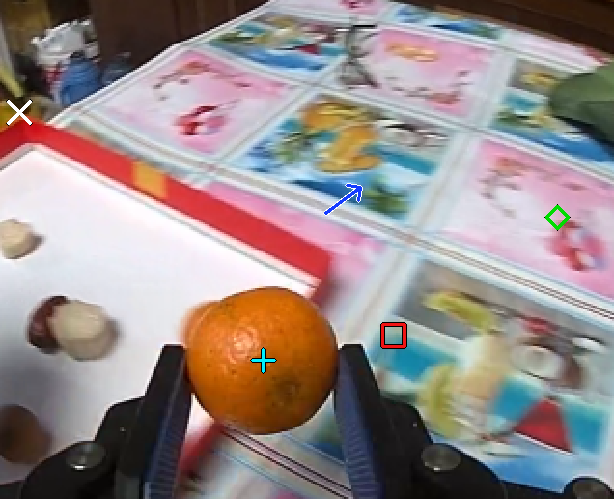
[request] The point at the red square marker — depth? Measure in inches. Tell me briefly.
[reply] The camera is 9.2 inches from the point at the red square marker.
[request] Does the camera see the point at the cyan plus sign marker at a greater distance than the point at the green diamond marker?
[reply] No
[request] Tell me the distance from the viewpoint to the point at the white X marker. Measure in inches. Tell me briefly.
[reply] Close to 68.5 inches.
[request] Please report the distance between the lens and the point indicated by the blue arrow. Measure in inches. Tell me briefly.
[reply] About 12.3 inches from the camera.
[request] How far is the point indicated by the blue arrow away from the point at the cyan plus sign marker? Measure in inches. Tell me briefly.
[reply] Approximately 8.7 inches.
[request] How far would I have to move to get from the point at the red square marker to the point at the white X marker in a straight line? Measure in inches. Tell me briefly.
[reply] Roughly 78.3 inches in a straight line.
